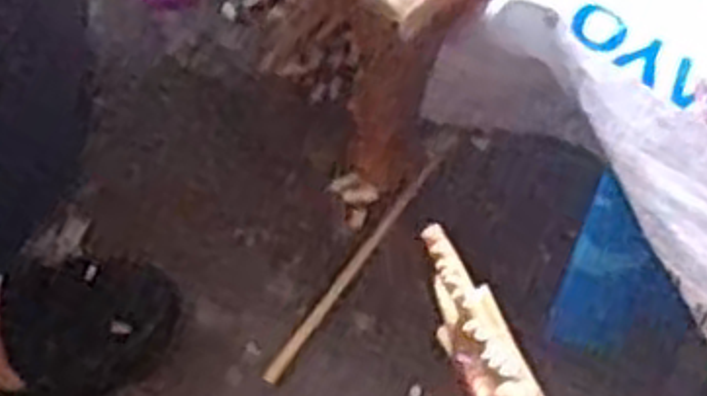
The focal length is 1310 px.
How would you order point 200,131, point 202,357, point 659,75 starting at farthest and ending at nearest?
point 200,131 > point 202,357 > point 659,75

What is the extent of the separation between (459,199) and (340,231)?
3.32 inches

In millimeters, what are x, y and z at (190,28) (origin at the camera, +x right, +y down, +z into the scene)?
(-121, -127, 987)

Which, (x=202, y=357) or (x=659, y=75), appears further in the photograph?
(x=202, y=357)

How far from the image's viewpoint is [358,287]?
2.878ft

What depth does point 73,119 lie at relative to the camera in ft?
3.066

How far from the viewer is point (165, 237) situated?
911 millimetres

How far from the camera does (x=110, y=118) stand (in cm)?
95.8

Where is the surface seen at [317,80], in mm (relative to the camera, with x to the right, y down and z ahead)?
(-26, -87, 971)

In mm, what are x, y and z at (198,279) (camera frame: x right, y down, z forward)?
(-100, 53, 876)

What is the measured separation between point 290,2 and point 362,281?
23.7cm

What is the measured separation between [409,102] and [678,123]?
0.986ft

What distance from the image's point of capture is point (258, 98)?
0.972m

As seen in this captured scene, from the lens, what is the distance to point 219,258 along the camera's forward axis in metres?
0.904

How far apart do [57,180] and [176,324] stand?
155 mm

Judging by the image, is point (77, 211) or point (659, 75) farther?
point (77, 211)

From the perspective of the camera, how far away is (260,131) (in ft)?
3.163

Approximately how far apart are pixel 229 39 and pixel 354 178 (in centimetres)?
16.2

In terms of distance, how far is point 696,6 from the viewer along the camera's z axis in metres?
0.631

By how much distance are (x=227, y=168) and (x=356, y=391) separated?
0.210m

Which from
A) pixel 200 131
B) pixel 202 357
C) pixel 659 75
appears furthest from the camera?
pixel 200 131

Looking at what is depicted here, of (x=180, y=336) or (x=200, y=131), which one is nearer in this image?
(x=180, y=336)

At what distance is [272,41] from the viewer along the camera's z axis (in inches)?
38.69
